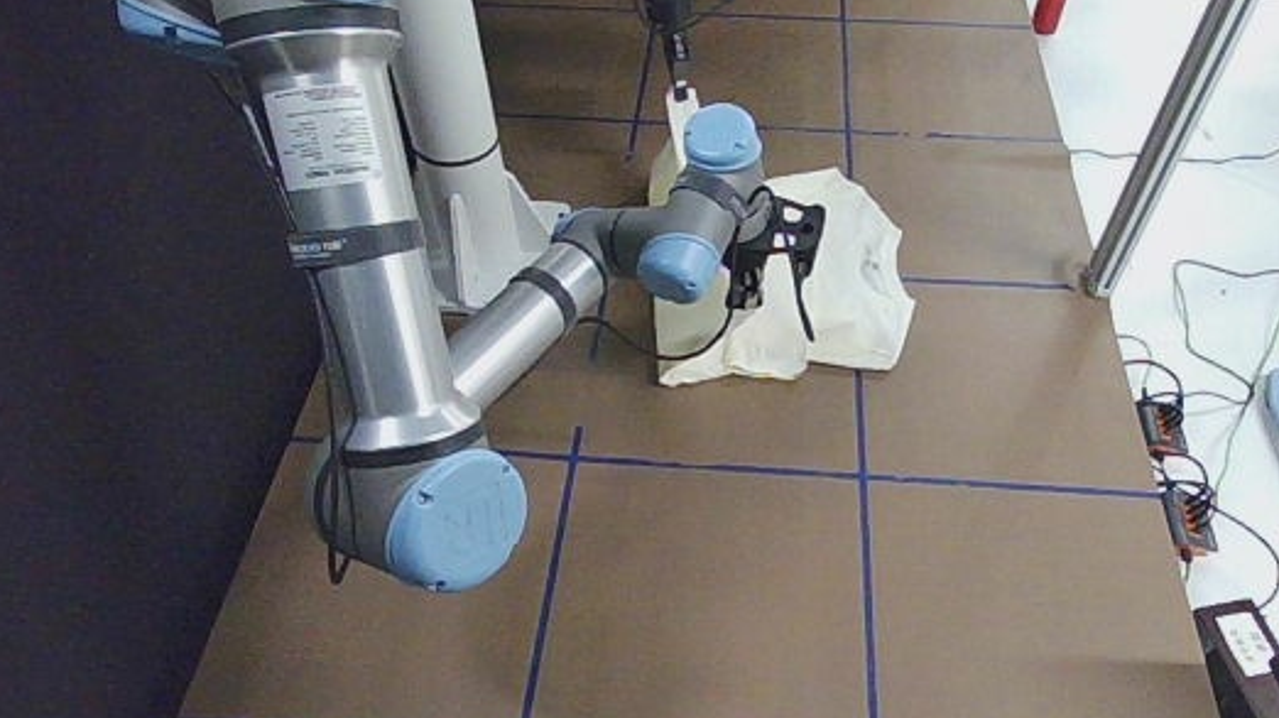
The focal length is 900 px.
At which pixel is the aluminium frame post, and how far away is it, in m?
(1162, 172), 1.237 m
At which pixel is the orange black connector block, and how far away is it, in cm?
(1162, 422), 137.5 cm
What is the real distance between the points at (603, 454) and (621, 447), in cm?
2.6
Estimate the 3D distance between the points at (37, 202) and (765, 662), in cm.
86.3
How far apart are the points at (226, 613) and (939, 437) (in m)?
0.963
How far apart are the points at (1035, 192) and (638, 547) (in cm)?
99.5
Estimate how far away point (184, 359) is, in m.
1.073
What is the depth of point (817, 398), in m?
1.312
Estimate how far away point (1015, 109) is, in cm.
173.8
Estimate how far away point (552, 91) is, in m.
1.766
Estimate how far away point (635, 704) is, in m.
1.051
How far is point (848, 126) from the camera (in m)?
1.706
